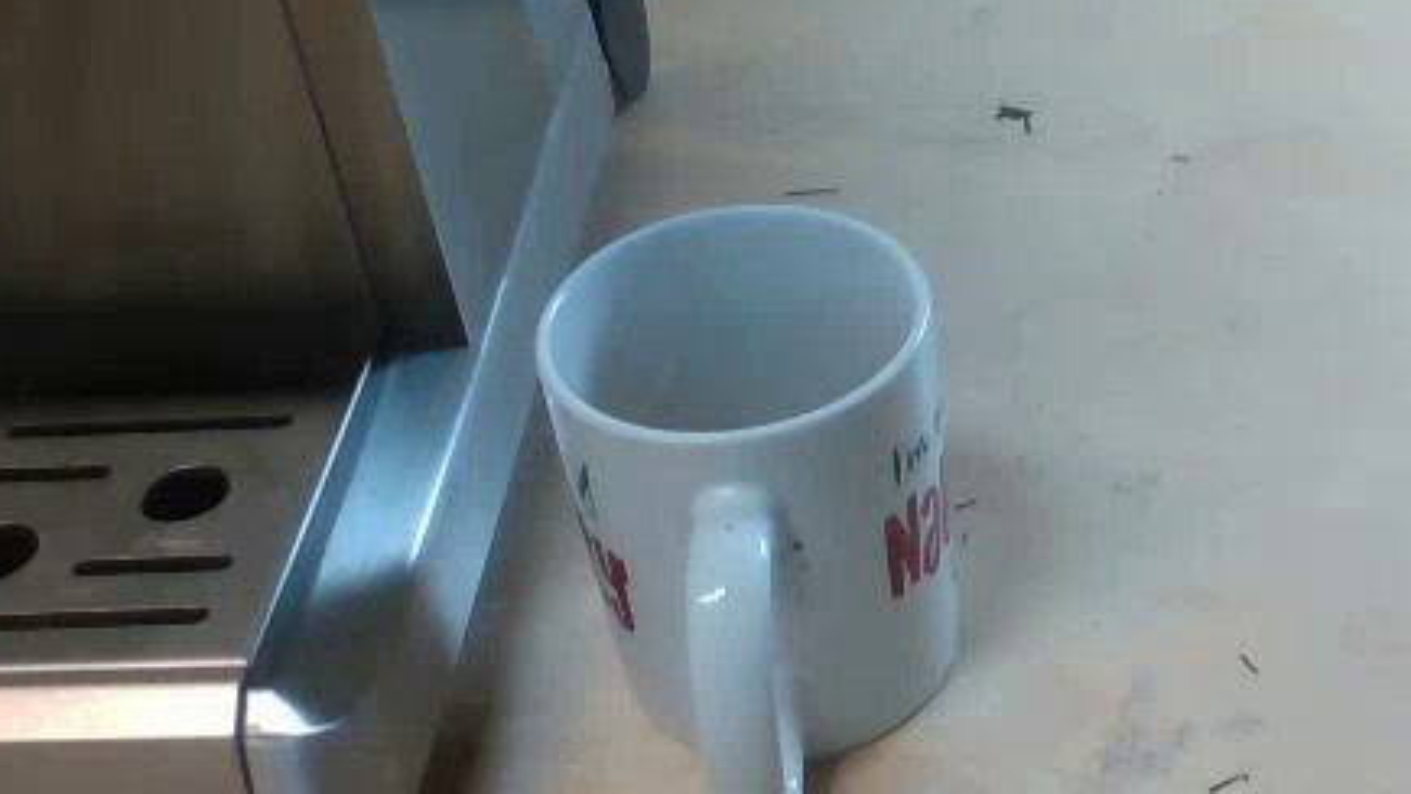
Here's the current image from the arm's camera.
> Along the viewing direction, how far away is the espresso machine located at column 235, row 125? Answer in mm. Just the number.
441
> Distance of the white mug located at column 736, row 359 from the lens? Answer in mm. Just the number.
453
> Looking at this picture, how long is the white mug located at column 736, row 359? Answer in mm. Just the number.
121
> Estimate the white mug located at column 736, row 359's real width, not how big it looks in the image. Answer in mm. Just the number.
76
